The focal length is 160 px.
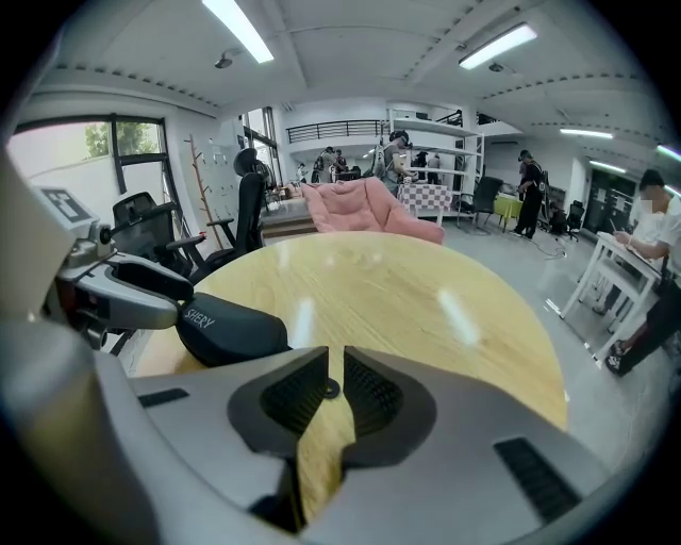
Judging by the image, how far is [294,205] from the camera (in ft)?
14.643

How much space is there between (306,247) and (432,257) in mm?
285

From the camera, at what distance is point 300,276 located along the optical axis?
0.281 metres

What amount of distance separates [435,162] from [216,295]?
19.017ft

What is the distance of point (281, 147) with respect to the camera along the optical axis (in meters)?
4.604

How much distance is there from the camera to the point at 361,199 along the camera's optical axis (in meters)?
1.106

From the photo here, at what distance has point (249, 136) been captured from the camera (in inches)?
138.08

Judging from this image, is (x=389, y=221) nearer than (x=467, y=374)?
No

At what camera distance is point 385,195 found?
1.086 meters

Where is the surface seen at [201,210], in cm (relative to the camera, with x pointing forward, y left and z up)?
(203.7, 223.2, 94.9)

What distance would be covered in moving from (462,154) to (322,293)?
4.204 meters

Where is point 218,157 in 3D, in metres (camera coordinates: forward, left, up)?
(2.007, 2.057, 1.910)

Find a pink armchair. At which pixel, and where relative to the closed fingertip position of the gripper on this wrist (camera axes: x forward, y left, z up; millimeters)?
(366, 208), offset (1017, -210, 498)

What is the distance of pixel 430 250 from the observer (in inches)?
12.57

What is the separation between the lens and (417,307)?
0.194m

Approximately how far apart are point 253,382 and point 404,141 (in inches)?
107.42

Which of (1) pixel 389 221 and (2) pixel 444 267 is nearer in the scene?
(2) pixel 444 267

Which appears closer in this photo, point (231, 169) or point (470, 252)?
point (470, 252)
